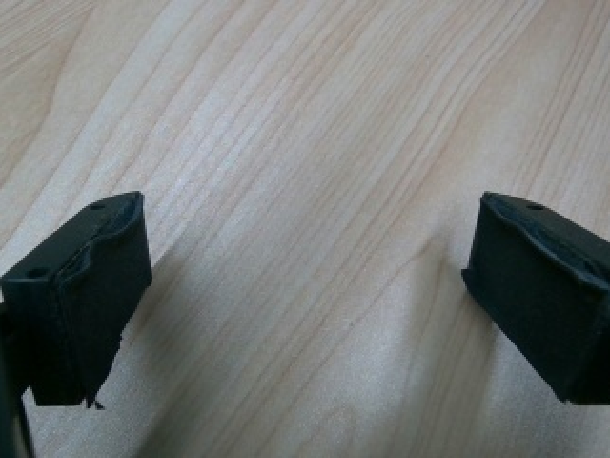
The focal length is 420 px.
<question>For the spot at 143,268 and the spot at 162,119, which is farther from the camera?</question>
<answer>spot at 162,119</answer>
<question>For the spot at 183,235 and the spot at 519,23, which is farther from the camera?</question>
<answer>spot at 519,23</answer>
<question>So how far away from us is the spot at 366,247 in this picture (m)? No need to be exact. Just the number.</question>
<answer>0.11</answer>
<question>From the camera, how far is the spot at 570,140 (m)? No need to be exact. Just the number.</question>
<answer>0.12</answer>
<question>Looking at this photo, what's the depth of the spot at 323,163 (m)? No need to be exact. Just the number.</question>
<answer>0.12</answer>
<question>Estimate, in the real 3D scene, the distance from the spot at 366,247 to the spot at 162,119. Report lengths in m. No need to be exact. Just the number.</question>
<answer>0.07</answer>
